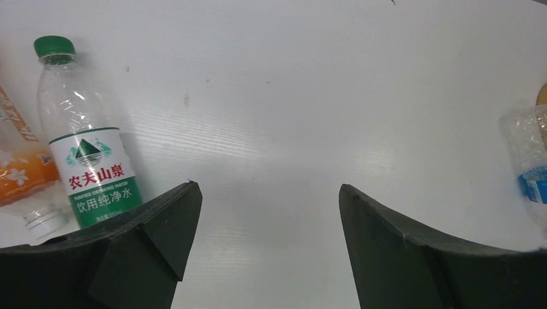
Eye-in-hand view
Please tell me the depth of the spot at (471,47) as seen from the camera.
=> Roughly 43.5 centimeters
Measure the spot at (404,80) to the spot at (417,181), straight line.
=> Roughly 14.9 centimeters
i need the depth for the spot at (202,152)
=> Roughly 34.1 centimeters
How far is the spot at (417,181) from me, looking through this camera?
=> Roughly 41.2 centimeters
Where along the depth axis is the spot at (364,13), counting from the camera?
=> Roughly 39.3 centimeters
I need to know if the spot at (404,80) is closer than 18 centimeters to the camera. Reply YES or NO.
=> NO
